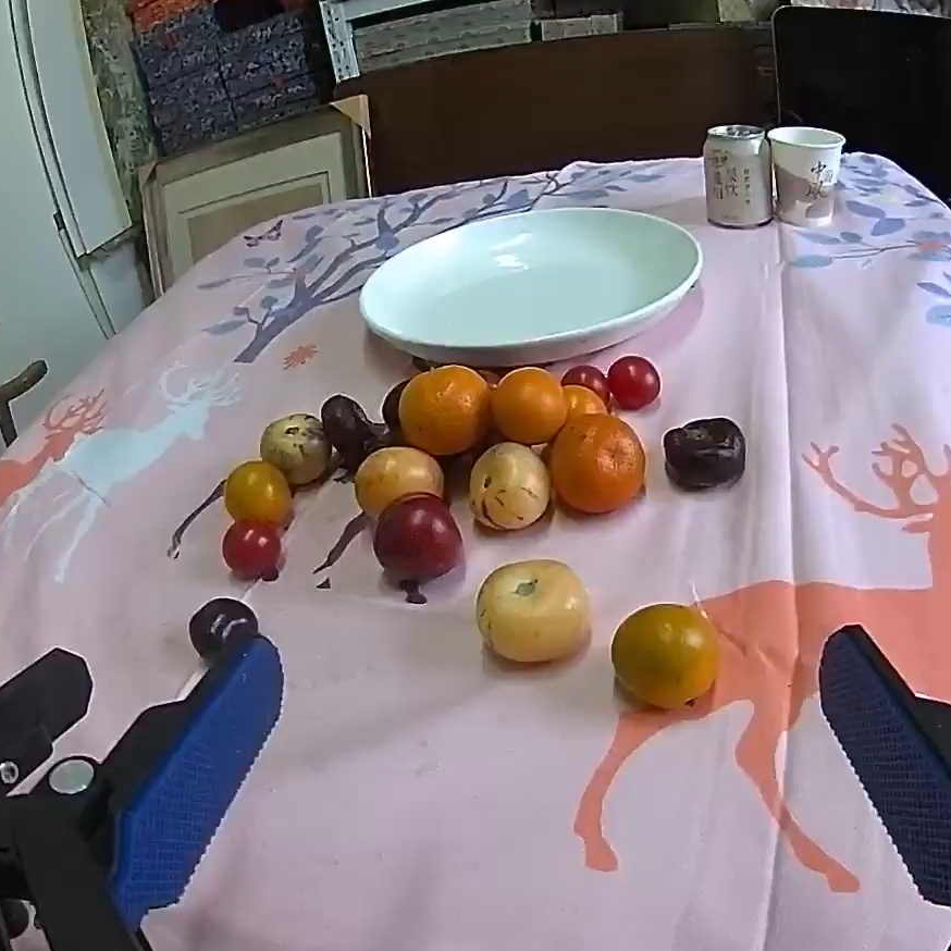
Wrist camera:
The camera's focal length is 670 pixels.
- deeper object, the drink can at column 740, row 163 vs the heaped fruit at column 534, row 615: The drink can
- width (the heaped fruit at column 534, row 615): 42 mm
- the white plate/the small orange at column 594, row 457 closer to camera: The small orange
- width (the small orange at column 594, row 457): 44 mm
